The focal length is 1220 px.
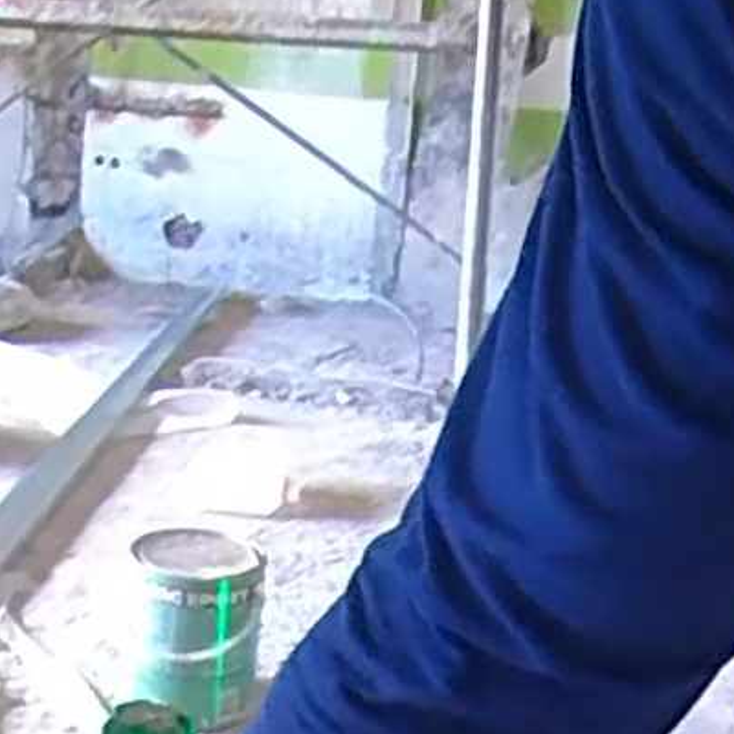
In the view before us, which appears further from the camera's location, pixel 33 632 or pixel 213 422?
pixel 213 422

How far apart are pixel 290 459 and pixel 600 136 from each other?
2191 millimetres

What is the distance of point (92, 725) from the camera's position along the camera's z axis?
138.6cm

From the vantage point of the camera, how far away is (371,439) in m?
2.606

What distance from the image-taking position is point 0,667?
149.3 centimetres

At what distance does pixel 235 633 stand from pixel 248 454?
1083 mm

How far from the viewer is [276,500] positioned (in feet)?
7.245

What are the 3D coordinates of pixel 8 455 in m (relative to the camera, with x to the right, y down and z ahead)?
(-0.703, 0.175, 2.355)

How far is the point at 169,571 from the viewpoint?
1386 millimetres

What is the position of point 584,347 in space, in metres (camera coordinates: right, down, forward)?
(0.051, -0.005, 0.289)

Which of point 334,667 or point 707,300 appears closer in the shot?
point 707,300

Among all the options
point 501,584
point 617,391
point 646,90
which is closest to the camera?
point 646,90

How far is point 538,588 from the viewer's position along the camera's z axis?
12.33 inches

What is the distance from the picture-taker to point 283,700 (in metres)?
0.367

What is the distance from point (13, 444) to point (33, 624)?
2.807ft

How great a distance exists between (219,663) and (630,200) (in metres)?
1.193

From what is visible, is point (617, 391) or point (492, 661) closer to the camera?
point (617, 391)

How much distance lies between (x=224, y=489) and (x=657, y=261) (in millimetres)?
2019

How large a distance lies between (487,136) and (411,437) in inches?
29.85

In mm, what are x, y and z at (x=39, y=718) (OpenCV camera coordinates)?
(-378, 406, 1392)

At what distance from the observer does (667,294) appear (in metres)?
0.267

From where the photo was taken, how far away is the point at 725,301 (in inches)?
10.30

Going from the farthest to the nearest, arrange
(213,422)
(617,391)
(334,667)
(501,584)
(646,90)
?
(213,422) > (334,667) > (501,584) > (617,391) > (646,90)
